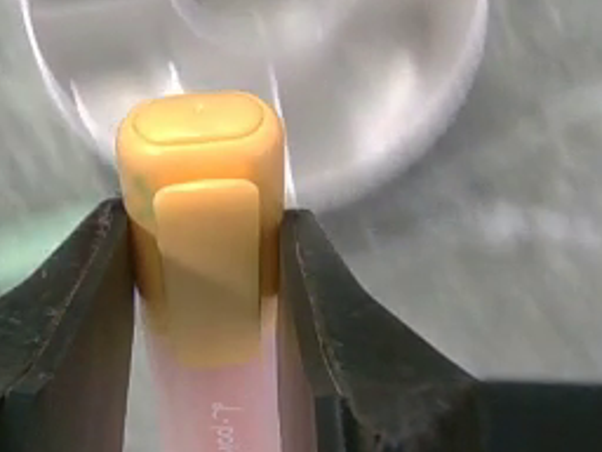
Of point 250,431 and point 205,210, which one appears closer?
point 205,210

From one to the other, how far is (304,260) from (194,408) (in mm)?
57

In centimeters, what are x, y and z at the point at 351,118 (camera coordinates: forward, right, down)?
(30.3, 1.6, -3.5)

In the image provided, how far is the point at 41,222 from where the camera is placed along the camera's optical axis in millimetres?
360

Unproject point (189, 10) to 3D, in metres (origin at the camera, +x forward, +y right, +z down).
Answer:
(0.259, -0.032, -0.062)

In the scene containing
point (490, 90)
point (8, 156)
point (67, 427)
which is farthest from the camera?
point (490, 90)

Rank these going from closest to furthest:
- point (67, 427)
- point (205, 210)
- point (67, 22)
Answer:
1. point (67, 427)
2. point (205, 210)
3. point (67, 22)

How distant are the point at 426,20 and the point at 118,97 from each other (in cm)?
10.8

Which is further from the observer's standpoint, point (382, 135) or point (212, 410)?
point (382, 135)

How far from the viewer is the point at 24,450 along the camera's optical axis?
70 millimetres

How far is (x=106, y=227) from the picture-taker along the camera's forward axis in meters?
0.130

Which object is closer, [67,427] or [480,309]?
[67,427]

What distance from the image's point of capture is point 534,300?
38.7 cm

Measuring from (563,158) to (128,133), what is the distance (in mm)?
298

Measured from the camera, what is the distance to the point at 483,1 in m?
0.292

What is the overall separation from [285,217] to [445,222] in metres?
0.257

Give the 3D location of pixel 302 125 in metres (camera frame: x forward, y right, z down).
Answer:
(0.302, 0.000, -0.033)

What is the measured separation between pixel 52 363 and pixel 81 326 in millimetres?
11

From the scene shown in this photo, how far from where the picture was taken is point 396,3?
301mm

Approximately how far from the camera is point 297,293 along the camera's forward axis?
0.106 metres

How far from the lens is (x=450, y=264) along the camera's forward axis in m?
0.384

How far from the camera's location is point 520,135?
0.391m

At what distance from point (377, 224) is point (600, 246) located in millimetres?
93
